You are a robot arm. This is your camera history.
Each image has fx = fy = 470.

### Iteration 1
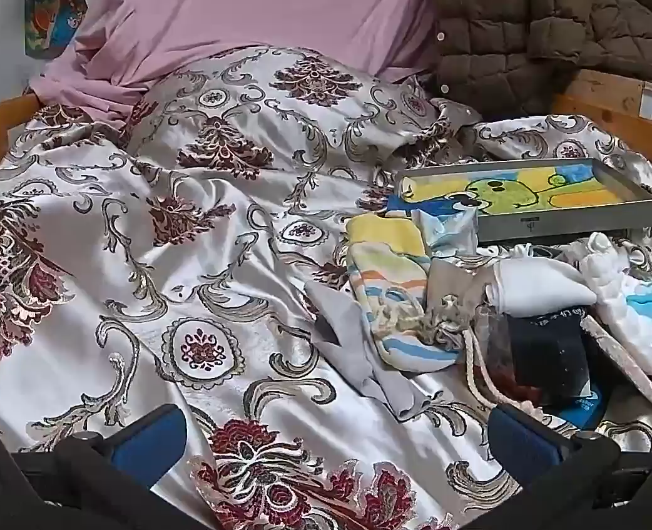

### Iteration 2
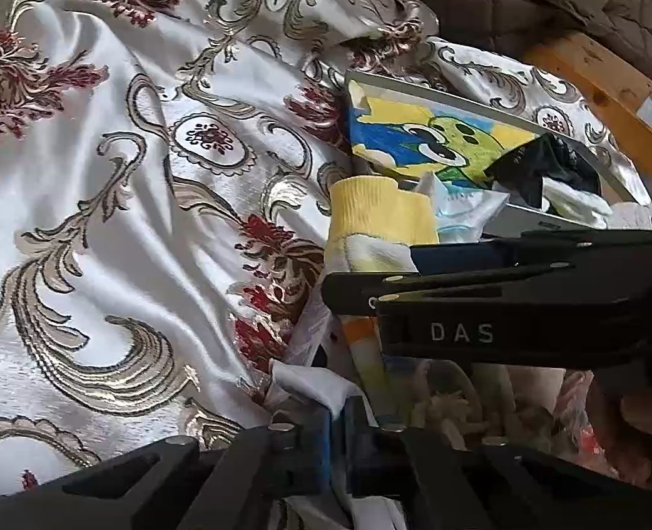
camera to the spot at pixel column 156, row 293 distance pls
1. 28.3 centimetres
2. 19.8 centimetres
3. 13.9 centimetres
2
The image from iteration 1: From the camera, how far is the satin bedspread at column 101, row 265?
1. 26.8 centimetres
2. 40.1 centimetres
2
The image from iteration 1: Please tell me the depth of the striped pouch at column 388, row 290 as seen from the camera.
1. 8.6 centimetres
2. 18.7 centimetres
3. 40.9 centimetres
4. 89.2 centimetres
3
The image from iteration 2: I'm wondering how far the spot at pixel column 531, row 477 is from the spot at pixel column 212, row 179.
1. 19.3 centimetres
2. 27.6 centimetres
2
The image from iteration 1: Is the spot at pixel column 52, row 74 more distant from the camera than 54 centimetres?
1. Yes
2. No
1
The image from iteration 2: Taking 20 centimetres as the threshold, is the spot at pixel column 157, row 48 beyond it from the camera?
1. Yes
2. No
1
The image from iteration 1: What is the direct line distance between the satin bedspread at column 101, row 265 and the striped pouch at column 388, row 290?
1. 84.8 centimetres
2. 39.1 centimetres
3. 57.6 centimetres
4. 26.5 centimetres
4
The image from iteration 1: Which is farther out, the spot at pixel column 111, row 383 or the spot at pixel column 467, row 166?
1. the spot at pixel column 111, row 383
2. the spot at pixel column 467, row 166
2
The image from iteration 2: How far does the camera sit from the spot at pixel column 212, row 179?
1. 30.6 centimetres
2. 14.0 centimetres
1
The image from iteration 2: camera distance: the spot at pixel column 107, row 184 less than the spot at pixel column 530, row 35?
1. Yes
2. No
1
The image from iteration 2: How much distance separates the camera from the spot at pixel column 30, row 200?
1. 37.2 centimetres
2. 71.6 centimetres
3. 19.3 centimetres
3
